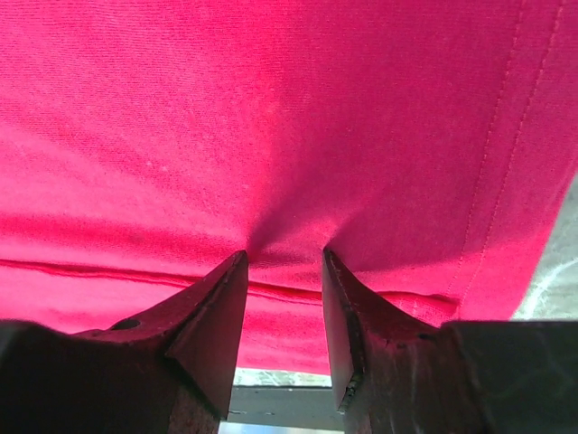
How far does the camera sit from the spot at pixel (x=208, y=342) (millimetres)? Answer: Maybe 85 millimetres.
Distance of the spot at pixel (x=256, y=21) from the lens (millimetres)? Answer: Somewhere near 84 millimetres.
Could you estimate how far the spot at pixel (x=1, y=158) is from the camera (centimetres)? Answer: It's roughly 13.8 centimetres from the lens.
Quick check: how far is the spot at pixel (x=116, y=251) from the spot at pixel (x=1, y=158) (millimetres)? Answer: About 60 millimetres.
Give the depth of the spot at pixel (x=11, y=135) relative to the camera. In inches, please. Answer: Estimated at 5.0 inches.
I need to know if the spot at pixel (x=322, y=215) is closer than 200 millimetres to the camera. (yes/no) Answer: Yes.
